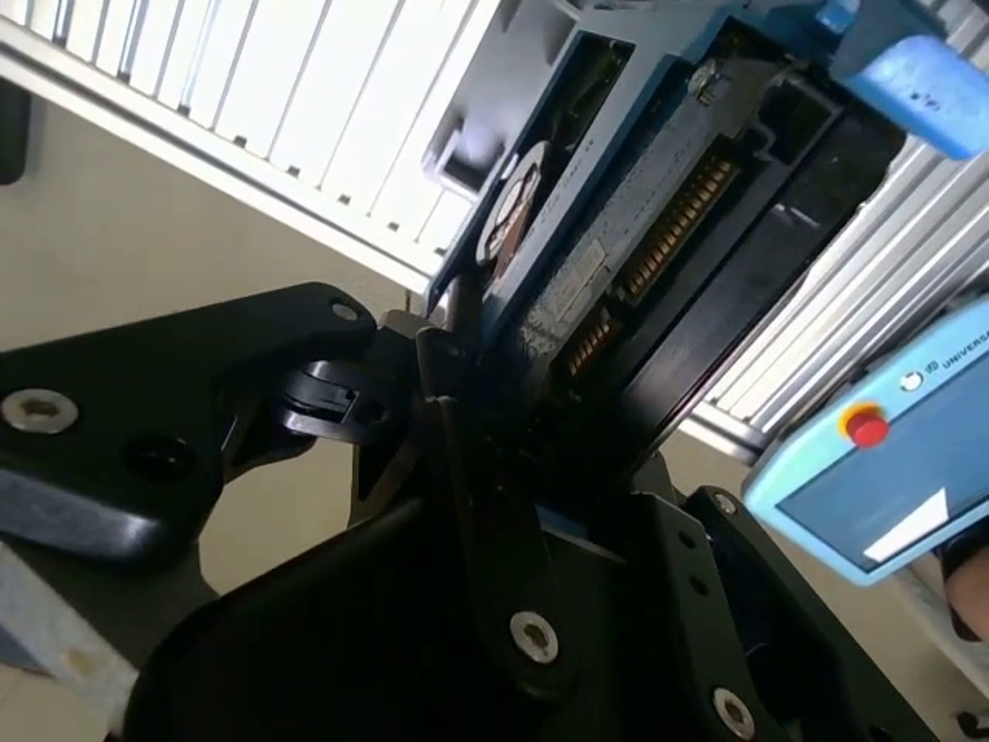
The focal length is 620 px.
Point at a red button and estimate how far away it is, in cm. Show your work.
Pixel: (867, 428)
Opposite edges: (854, 414), (881, 441)
Size in the image = sqrt((881 - 854)^2 + (441 - 414)^2) = 38 px
Real size: about 3.0 cm
Distance from the camera = focal length * real size / size in the image = 620 * 3.0 / 38 = 48.9 cm
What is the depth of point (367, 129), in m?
0.43
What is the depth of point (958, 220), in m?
0.45
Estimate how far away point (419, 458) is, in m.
0.10
